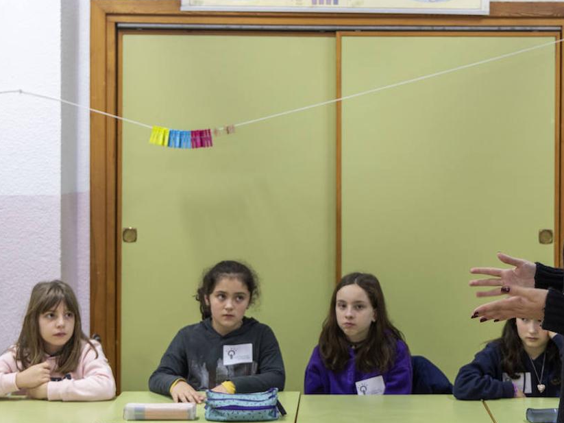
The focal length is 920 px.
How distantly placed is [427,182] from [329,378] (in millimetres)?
1199

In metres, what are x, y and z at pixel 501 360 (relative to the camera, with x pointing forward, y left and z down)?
(3.33, -0.80, 0.54)

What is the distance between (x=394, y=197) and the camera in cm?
420

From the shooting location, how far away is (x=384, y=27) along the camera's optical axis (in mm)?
4210

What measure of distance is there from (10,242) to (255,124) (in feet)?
3.96

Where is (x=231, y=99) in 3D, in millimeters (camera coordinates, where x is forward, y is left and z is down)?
(4246, 233, -515)

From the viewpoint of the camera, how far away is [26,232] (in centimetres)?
398

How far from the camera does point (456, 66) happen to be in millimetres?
4202

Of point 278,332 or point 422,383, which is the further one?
point 278,332

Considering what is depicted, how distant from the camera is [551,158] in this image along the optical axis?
4.19m

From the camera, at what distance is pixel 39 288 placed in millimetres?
3433

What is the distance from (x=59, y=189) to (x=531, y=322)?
2.03m

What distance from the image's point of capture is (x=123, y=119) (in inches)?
166

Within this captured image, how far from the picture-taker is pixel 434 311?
420cm

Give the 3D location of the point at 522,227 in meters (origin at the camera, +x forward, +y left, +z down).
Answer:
(4.20, -1.10, 0.08)

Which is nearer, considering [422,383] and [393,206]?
[422,383]

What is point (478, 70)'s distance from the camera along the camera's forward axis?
13.8 feet

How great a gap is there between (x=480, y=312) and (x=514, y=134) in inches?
110

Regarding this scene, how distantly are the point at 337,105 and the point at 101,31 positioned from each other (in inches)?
44.0

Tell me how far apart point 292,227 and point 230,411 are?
157cm
